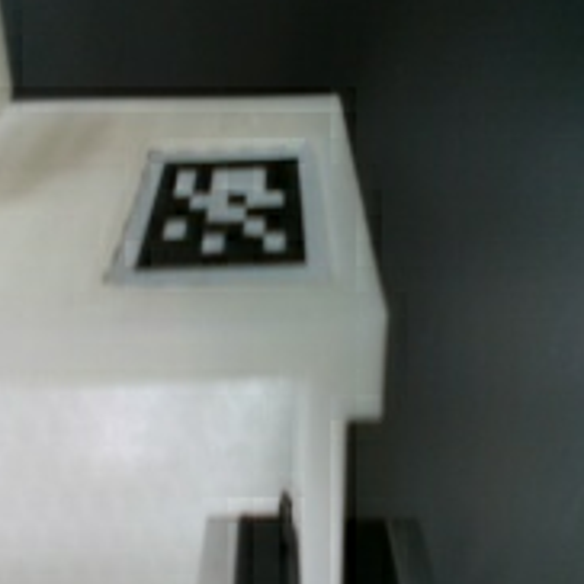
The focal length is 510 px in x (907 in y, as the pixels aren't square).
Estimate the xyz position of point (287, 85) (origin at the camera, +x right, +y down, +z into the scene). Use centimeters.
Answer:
(-0.1, -2.8, 12.3)

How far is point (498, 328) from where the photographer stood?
0.408 ft

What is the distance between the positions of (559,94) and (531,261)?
0.022 m

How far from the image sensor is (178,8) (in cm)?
12.7

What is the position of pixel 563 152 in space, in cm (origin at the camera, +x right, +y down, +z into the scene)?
(5.8, -1.7, 11.0)

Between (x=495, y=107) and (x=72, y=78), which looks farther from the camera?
(x=72, y=78)

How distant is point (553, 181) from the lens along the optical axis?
0.366 feet

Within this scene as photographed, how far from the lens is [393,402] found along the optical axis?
13.9 cm

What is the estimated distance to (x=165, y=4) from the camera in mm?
127

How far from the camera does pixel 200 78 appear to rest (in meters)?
0.130

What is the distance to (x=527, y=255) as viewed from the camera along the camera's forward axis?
0.386ft

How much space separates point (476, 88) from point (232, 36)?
57 mm

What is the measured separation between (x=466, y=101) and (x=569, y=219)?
0.088 feet

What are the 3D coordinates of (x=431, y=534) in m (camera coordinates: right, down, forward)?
(0.040, 0.039, 0.147)

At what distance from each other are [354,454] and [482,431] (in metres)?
0.035

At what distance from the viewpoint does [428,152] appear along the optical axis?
118mm

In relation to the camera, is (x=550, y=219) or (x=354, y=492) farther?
(x=354, y=492)

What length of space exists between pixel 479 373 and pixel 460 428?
1.1 centimetres

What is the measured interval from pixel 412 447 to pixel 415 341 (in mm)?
19

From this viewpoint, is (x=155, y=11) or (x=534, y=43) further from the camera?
(x=155, y=11)

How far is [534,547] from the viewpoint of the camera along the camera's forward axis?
0.452 ft
